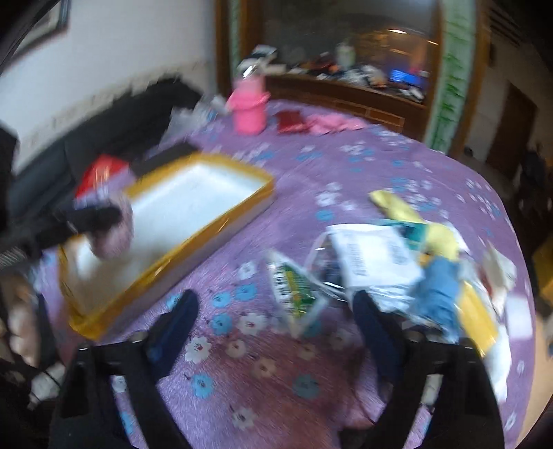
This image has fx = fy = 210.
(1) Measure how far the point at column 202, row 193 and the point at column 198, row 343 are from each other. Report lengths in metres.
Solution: 0.227 metres.
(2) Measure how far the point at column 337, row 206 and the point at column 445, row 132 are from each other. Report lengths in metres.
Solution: 1.240 metres.
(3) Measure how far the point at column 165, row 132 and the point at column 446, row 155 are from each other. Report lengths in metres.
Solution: 1.776 metres.
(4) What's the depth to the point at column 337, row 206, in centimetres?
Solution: 29.7 centimetres.
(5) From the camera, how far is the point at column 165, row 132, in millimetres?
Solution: 1093 millimetres.
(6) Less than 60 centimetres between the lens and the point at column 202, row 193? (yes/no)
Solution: Yes.
